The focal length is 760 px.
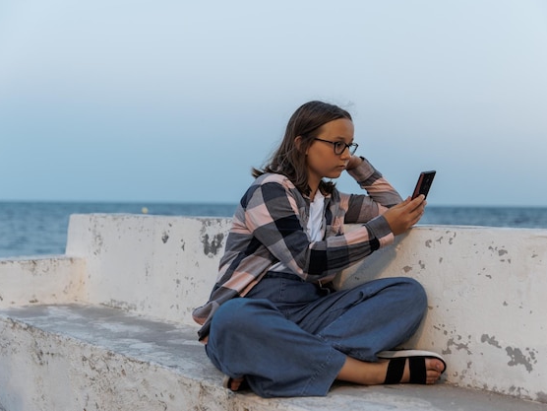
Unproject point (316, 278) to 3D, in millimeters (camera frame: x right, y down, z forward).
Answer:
(135, 230, 2412)

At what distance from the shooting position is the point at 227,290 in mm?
2527

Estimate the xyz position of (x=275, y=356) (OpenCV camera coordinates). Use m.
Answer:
(0.01, 0.44, 2.22)

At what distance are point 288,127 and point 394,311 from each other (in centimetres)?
71

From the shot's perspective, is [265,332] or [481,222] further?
[481,222]

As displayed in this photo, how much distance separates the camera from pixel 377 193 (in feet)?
9.10

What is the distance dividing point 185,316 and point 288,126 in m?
1.34

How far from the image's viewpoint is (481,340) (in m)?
2.37

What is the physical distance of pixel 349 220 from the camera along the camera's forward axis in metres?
2.78

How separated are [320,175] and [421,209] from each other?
370mm

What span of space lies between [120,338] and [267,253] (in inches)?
38.1

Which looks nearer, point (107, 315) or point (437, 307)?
point (437, 307)

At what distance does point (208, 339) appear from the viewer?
249cm

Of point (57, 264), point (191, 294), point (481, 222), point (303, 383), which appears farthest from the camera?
point (481, 222)

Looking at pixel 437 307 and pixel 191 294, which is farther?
pixel 191 294

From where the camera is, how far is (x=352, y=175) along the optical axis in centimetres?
280

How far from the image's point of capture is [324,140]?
8.22ft

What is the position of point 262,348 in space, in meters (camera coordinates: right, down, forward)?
(-0.03, 0.42, 2.23)

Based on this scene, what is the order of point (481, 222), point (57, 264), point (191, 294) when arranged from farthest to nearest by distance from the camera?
point (481, 222) > point (57, 264) > point (191, 294)

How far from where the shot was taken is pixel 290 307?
253cm

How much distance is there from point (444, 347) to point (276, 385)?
607 mm

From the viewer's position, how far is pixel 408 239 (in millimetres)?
2578

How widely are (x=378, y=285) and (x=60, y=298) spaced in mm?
2383
